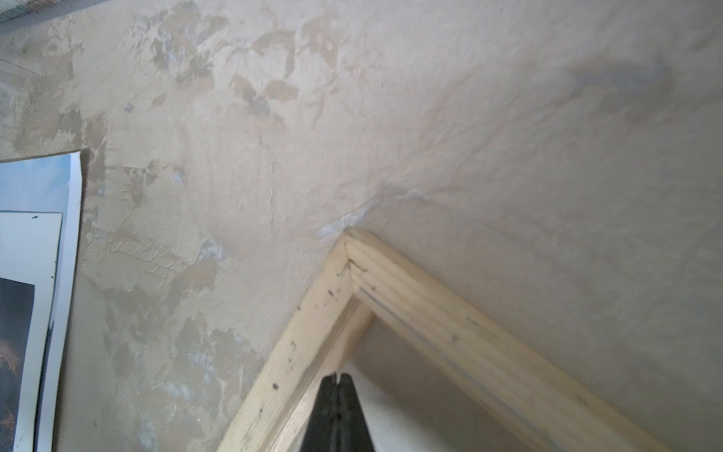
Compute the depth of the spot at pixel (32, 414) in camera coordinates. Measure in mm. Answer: 181 millimeters
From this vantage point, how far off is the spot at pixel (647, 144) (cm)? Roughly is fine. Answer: 9 centimeters
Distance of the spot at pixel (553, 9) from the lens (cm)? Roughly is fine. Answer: 10 centimeters
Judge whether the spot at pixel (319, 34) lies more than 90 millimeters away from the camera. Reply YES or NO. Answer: YES
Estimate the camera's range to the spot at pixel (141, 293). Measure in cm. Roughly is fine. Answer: 15 centimeters
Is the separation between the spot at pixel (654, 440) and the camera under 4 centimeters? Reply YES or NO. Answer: NO
